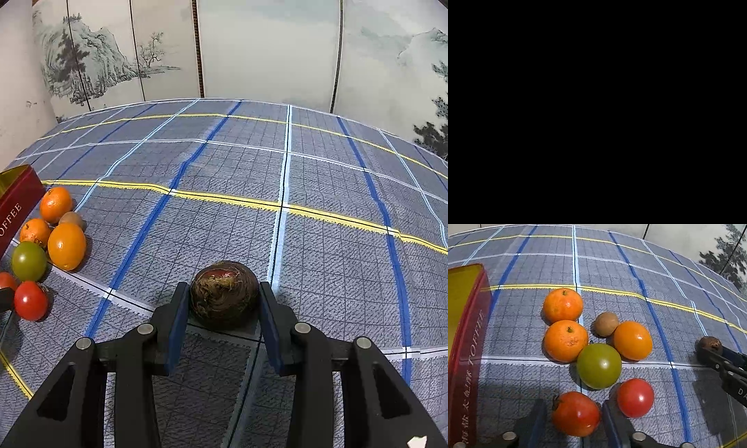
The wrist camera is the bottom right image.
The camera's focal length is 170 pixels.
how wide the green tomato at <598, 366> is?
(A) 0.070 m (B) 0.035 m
(B)
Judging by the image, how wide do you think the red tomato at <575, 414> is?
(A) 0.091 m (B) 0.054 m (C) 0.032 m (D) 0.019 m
(C)
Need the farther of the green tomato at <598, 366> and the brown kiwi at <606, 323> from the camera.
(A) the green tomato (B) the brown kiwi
(B)
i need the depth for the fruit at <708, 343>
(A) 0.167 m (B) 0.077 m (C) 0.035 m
(A)
